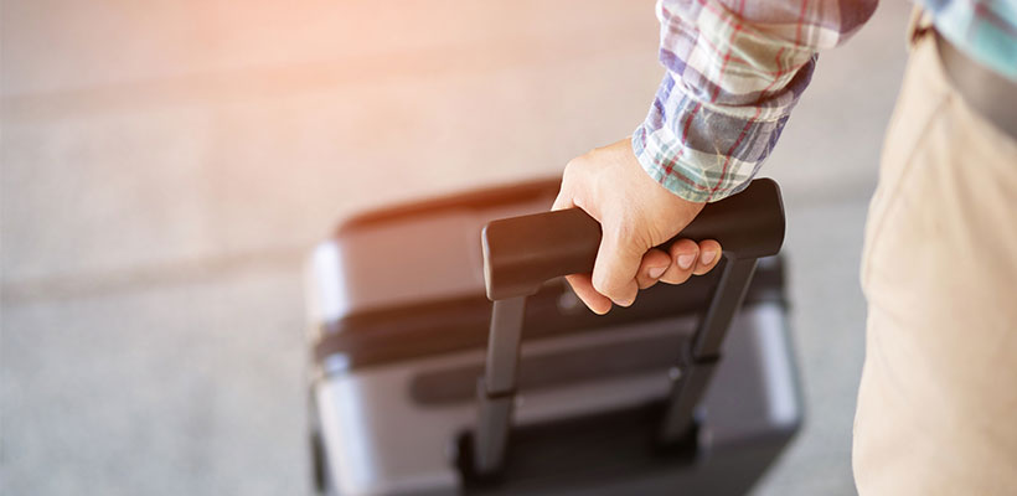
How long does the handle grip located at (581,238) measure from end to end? ~8.3 in.
